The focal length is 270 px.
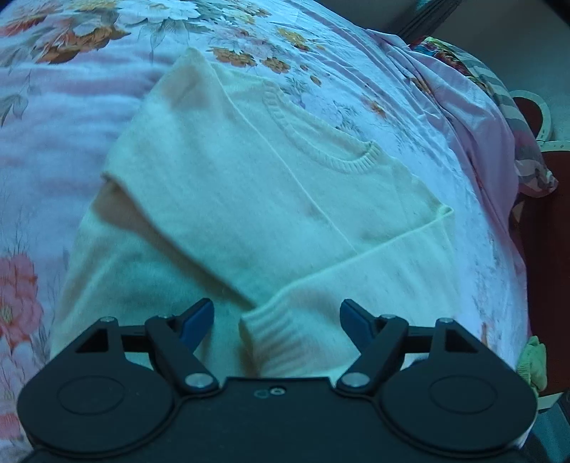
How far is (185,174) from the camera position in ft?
0.591

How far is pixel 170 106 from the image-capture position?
0.627 ft

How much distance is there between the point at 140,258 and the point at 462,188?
0.660 metres

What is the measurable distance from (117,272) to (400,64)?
38.88 inches

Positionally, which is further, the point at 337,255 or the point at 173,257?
the point at 337,255

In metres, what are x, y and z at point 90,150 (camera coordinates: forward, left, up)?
(0.156, 0.143, 0.069)

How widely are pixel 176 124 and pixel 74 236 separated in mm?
118

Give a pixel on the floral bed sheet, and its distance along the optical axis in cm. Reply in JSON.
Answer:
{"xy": [71, 99], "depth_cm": 15.7}

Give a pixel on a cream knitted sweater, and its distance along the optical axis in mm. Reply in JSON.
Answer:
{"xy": [270, 185], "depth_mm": 221}

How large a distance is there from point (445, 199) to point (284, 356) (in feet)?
1.433

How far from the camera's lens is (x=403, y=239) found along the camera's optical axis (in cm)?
29.2

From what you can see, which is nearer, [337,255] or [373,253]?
[337,255]

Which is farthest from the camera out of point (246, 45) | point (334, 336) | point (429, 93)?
point (429, 93)

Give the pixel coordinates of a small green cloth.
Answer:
(534, 360)

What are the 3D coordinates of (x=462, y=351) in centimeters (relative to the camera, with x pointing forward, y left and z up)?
(7.1, -6.5, -3.9)

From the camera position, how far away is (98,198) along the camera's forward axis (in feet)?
0.465

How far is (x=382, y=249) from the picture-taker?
26.7 cm

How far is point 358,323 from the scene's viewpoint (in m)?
0.118

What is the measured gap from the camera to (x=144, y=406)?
0.046 metres

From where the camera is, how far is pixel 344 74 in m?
0.417
